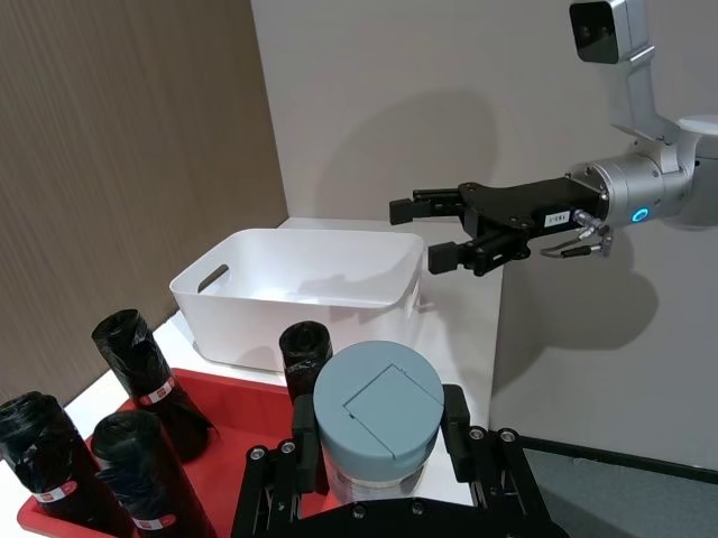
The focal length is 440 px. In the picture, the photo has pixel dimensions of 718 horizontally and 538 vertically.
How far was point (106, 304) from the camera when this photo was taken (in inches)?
23.08

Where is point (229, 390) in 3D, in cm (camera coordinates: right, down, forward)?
(-13.4, 12.8, 44.7)

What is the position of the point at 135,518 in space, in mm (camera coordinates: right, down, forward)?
(-148, 167, 287)

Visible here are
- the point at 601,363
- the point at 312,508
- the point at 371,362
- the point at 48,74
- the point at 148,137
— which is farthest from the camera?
the point at 601,363

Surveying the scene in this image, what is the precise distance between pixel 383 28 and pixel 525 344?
0.745 meters

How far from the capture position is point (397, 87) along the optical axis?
0.835m

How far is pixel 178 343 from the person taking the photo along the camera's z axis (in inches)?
24.95

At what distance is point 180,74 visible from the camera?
685 millimetres

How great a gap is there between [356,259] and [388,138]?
332 mm

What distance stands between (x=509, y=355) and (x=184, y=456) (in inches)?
32.35

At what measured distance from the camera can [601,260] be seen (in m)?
0.888

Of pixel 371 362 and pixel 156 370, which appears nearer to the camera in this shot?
pixel 371 362

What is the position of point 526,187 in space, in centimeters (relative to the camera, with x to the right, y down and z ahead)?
(12.9, -6.0, 34.5)

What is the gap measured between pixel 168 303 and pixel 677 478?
1293 mm

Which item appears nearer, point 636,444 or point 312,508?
point 312,508

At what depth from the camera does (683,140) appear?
1.099 ft

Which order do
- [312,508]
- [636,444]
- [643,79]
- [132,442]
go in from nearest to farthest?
[132,442] < [643,79] < [312,508] < [636,444]

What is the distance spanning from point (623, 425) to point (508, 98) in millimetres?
823

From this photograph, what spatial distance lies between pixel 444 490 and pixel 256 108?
30.24 inches

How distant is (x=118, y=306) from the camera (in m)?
0.604

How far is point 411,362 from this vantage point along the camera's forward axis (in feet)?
0.580

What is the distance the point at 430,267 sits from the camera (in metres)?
0.288
